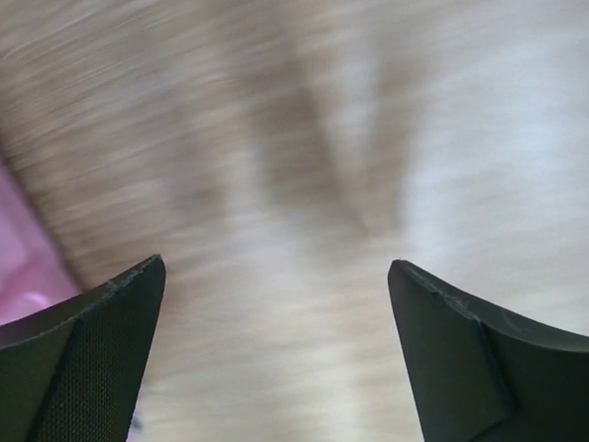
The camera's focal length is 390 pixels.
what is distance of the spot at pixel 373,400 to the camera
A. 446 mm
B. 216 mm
B. 216 mm

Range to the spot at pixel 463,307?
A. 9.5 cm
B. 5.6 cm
A. 9.5 cm

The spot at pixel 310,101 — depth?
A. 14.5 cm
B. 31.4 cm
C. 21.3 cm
A. 14.5 cm

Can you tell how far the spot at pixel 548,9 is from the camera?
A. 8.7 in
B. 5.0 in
B. 5.0 in

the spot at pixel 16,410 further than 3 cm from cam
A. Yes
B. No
A. Yes

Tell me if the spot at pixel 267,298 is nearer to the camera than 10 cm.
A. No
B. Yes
A. No

